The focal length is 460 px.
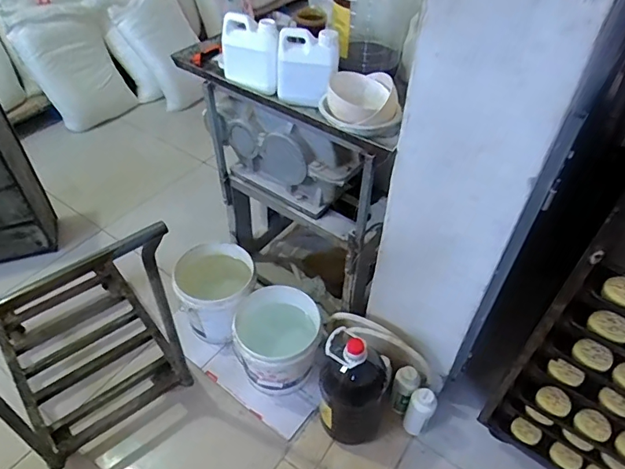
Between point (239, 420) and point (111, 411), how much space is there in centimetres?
37.8

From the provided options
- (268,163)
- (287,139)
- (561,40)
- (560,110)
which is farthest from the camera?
(268,163)

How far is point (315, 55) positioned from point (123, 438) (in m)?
1.220

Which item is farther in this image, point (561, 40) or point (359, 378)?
point (359, 378)

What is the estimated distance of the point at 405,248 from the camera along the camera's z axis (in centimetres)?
118.7

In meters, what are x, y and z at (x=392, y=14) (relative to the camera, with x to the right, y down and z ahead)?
(0.206, -0.571, 1.202)

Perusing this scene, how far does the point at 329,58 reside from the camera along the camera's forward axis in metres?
1.058

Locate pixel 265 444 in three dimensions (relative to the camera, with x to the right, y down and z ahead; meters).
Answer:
(-0.139, 0.628, 1.385)

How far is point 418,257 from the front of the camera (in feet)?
3.901

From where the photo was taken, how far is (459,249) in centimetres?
110.6

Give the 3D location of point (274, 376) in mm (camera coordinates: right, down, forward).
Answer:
(-113, 423, 1382)

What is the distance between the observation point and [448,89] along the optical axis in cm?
84.2

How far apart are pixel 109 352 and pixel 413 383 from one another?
93.3 cm

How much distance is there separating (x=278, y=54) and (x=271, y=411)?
1.034 m

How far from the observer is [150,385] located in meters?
1.423

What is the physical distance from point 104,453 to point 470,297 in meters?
1.140

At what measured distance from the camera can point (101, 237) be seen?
1.956 metres

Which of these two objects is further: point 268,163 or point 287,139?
point 268,163

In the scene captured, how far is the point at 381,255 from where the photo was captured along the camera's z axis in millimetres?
1243

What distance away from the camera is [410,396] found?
1352 mm

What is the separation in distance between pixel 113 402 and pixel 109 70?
1.735 metres

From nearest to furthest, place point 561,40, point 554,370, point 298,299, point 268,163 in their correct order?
point 561,40, point 554,370, point 268,163, point 298,299

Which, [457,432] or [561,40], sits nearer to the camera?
[561,40]
